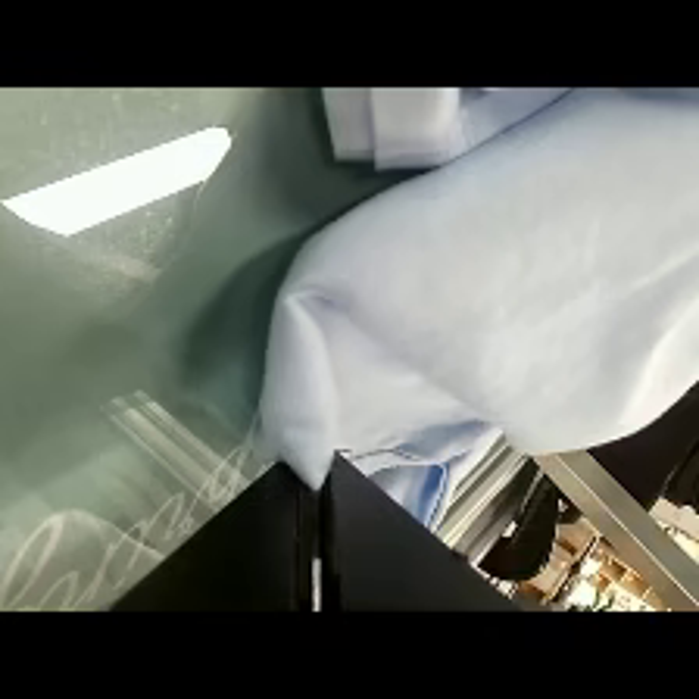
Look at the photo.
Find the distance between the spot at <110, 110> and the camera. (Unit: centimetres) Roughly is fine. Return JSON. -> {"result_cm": 11}
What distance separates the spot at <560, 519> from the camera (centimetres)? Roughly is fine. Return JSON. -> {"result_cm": 56}
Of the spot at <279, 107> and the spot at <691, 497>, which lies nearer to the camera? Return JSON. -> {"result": "spot at <279, 107>"}
